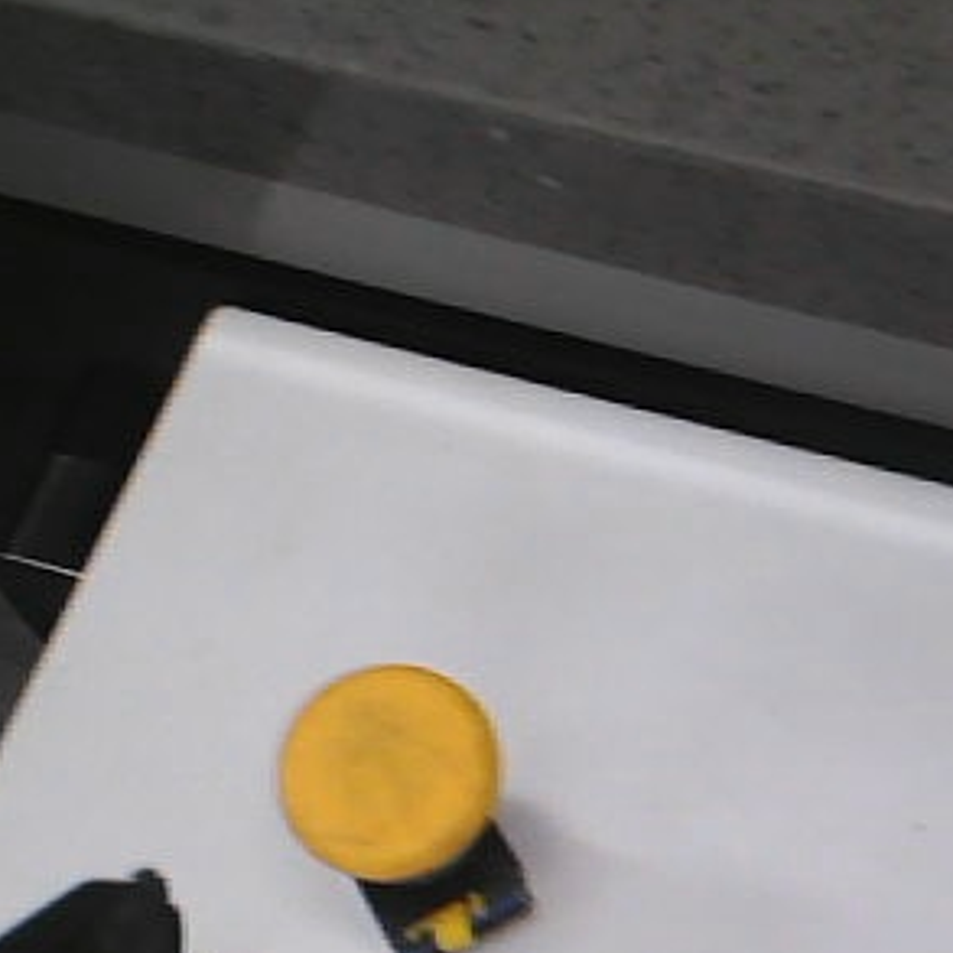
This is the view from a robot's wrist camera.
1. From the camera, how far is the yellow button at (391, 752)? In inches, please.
I'd estimate 10.7 inches.
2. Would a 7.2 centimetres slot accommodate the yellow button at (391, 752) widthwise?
yes
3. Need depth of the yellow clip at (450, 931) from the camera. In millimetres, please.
296 millimetres, roughly.
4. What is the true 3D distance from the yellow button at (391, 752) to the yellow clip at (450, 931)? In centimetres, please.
About 4.4 centimetres apart.
